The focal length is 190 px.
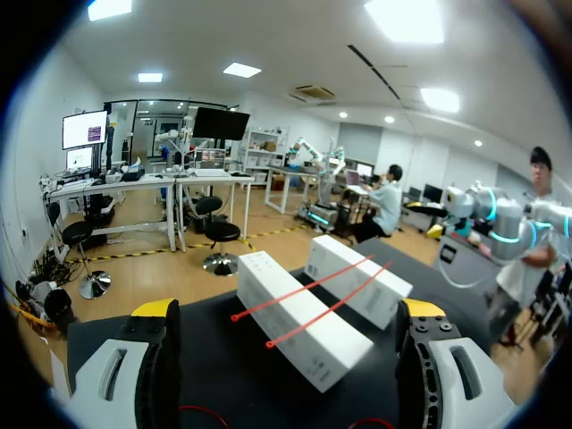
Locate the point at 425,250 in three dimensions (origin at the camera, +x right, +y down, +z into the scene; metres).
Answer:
(2.541, 0.553, 2.871)

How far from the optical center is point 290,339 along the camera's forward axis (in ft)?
0.824

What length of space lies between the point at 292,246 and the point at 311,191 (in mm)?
3206

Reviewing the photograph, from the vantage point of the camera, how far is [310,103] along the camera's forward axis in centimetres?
436.2

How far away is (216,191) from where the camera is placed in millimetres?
3817

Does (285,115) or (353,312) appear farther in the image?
(285,115)

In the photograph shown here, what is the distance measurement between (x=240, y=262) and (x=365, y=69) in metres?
3.059

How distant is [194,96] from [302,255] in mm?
5258

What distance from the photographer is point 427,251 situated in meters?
2.841

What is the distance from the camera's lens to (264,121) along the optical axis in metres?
4.493

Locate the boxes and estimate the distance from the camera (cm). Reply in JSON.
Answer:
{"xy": [299, 313], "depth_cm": 25.1}

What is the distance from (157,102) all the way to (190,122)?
306.6 cm

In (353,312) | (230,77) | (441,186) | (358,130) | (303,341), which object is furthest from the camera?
(358,130)

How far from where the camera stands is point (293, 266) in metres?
1.903

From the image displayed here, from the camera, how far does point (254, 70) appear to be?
2644mm

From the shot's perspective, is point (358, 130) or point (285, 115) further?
point (358, 130)

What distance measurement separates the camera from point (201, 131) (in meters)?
1.754

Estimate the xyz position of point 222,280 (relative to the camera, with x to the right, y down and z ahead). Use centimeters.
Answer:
(-58.1, 50.8, 150.6)
